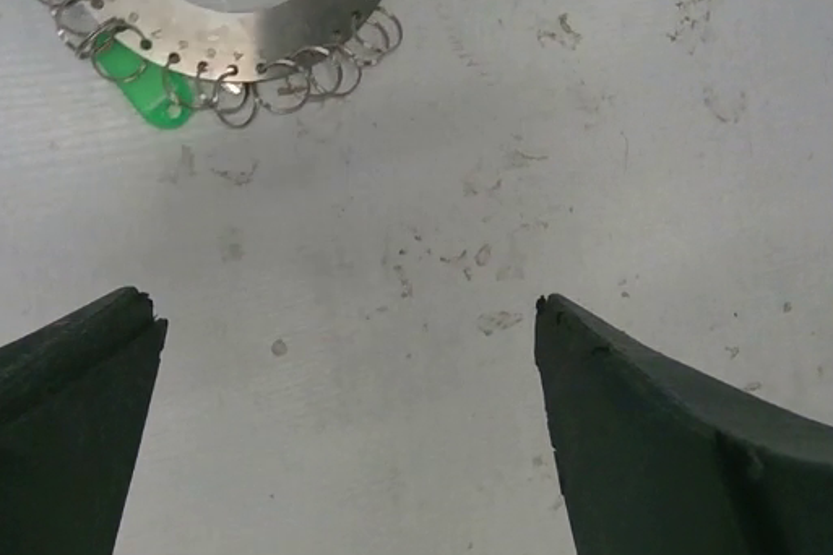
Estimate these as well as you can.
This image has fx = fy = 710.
If horizontal pixel positions are counted from the image's right edge, is the green key tag at pixel (161, 111)'s value larger or smaller than the gripper's? Answer in JSON.
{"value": "larger"}
Suppose the left side of the image were blacked out. Would the green key tag at pixel (161, 111) be hidden? Answer in JSON.
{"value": "yes"}
